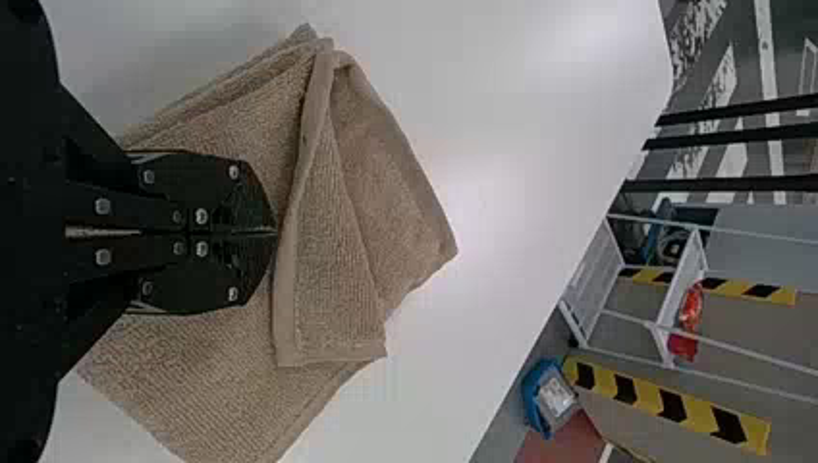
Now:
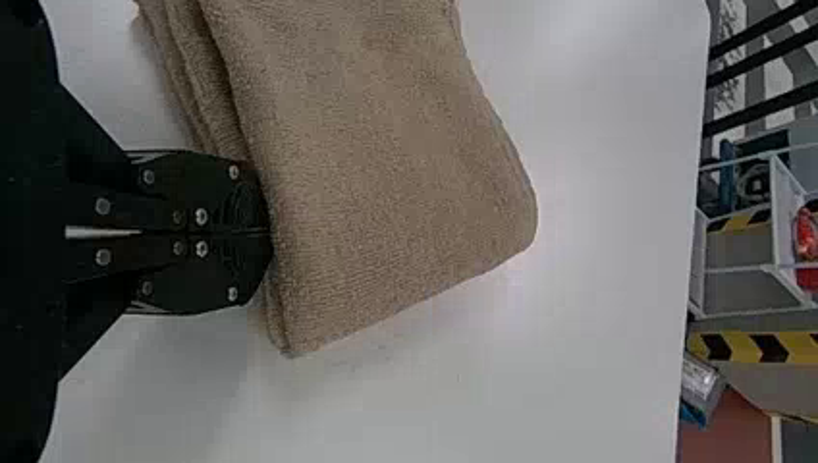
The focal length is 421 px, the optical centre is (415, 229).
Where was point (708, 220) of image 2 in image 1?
[624, 265]
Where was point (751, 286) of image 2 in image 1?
[633, 334]
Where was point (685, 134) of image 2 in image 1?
[598, 196]
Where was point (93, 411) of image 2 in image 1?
out of view
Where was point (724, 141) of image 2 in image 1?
[666, 200]
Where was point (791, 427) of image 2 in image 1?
[618, 456]
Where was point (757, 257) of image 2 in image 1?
[645, 312]
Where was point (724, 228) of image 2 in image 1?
[634, 277]
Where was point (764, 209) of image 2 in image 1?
[670, 272]
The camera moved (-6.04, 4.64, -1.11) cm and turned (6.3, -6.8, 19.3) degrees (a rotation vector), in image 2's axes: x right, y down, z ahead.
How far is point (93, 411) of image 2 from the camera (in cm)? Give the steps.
Match in image 1: out of view, so can't triangulate
Estimated depth ≈ 17.0 cm
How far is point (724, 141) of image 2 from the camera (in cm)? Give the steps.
Match in image 1: (666, 200)
Lens distortion: small
Corrected for the turn = (666, 200) rotated by (-6.3, 6.8, -19.3) degrees = (716, 150)
Disparity in y = 150 − 141 = 9 px, too small to triangulate
Estimated depth ≈ 234.5 cm
